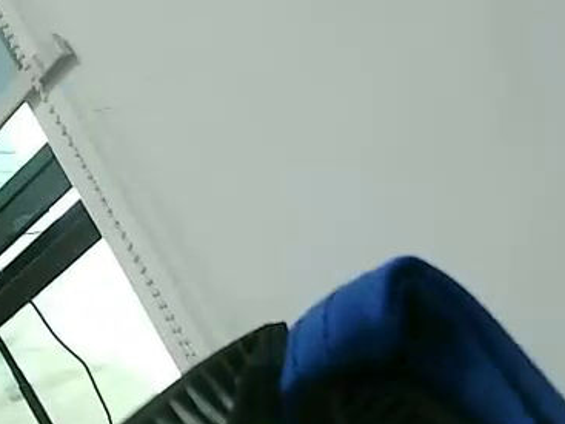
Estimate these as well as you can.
[INFO] pixel (125, 134) z-depth: 0.632 m.
[INFO] farther one between pixel (374, 79) and pixel (83, 25): Pixel (83, 25).
[INFO] pixel (39, 201) z distance from camera: 0.919 m.
[INFO] pixel (205, 421) z-depth: 0.103 m.
[INFO] sensor-to-pixel (307, 134) distance: 0.546 m.
[INFO] viewer distance to pixel (433, 124): 0.496 m.
